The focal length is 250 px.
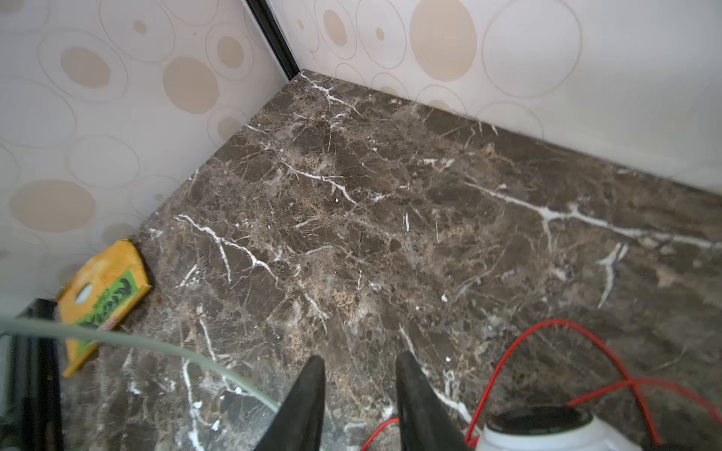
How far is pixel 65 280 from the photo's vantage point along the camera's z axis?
542mm

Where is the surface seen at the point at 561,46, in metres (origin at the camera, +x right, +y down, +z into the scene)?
(0.209, -0.171, 0.262)

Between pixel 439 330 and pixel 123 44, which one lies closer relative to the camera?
pixel 439 330

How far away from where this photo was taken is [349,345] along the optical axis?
0.950 feet

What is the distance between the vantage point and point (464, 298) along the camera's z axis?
0.28 m

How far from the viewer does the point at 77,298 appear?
45.8cm

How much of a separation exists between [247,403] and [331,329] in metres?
0.12

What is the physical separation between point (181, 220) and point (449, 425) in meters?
0.58

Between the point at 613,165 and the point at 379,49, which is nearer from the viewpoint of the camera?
the point at 613,165

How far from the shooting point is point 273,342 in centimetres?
32.0

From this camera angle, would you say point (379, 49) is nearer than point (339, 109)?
Yes

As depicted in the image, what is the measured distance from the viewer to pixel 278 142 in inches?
20.46

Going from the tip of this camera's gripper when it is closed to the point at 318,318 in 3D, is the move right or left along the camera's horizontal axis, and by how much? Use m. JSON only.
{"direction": "left", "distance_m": 0.051}

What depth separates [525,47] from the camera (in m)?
0.28

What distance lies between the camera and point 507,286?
0.881ft

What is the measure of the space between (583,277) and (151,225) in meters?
0.71

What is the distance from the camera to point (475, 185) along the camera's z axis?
33.5cm

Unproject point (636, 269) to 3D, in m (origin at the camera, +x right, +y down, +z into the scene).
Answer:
(0.264, 0.042, 0.242)

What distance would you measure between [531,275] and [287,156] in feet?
1.39

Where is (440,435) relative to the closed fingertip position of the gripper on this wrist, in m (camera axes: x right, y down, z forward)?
(0.020, -0.004, -0.036)

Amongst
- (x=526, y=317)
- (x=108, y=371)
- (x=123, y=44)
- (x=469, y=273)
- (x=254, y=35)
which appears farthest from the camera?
(x=254, y=35)

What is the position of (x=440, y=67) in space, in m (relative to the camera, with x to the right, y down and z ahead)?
(0.119, -0.216, 0.376)

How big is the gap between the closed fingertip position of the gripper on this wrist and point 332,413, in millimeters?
218

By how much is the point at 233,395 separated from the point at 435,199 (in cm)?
34.2

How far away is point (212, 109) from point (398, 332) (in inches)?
24.38

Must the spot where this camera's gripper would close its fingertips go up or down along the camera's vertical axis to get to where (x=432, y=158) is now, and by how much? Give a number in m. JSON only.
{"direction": "up", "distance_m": 0.139}

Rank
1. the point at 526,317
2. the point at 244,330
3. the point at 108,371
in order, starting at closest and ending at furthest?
the point at 526,317
the point at 244,330
the point at 108,371
